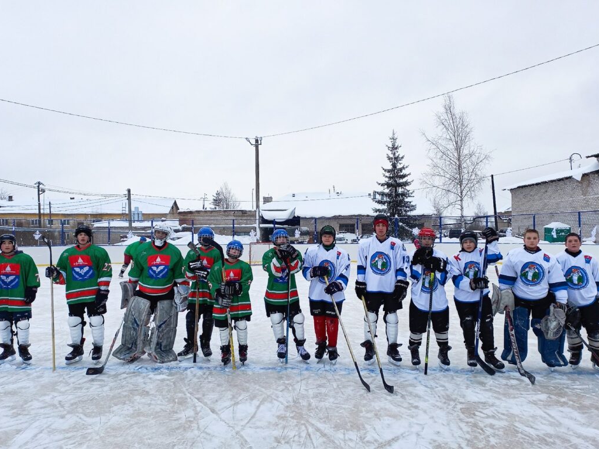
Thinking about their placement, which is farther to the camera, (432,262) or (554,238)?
(554,238)

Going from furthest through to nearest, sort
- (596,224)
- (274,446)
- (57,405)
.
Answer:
1. (596,224)
2. (57,405)
3. (274,446)

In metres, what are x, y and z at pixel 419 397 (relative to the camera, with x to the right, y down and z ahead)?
(1.01, 1.46, 3.08)

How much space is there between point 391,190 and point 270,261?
24.9 metres

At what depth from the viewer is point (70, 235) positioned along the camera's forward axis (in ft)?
64.9

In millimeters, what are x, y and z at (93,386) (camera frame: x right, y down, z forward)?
(-1879, 1485, 3359)

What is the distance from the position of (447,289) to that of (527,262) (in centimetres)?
509

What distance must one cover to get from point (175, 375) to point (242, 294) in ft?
3.28

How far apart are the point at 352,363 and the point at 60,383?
111 inches

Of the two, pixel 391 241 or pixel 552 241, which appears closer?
pixel 391 241

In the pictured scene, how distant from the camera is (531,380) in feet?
10.8

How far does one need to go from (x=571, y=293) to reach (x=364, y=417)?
8.31 feet

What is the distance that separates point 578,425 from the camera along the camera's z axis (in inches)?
104

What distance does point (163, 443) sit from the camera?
2453mm

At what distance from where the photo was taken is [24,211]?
4385 cm

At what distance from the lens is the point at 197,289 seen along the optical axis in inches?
162

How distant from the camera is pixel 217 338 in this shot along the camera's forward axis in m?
4.84

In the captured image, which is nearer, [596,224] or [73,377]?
[73,377]

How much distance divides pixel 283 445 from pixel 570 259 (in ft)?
10.9

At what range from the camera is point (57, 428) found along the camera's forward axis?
265 centimetres

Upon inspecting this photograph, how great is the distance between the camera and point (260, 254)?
47.8 ft

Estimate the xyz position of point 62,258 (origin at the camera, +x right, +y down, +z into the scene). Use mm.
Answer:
(-2566, 372, 3978)

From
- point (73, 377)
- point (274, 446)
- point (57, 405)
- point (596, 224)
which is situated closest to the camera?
point (274, 446)
